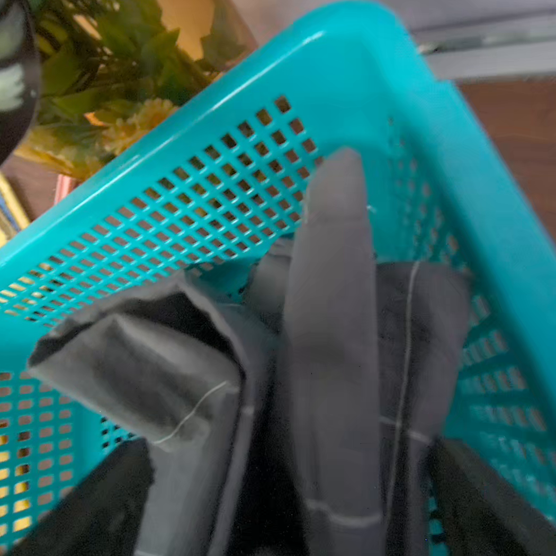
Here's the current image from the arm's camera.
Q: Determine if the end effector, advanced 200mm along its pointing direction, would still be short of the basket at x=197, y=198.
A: No
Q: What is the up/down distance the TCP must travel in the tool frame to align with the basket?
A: Up by 29mm
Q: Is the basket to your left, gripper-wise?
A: Yes
